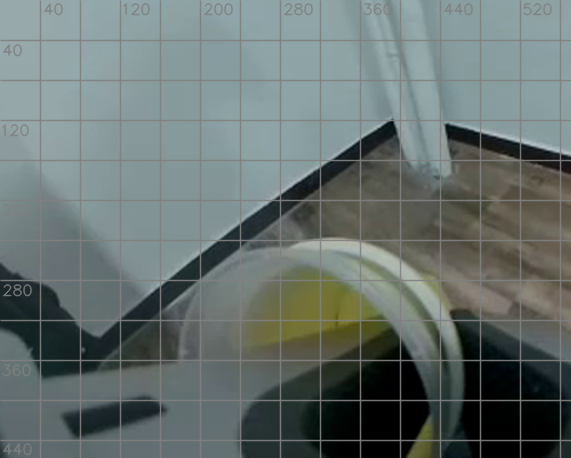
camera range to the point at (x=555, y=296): 575 mm.
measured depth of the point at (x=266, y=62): 1103 mm.
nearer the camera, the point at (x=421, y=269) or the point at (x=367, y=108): The point at (x=421, y=269).
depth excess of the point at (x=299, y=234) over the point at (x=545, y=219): 558 mm.
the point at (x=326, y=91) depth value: 1235 mm.
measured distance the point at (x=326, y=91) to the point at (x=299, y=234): 588 mm.
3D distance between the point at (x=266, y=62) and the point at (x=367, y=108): 513 mm.
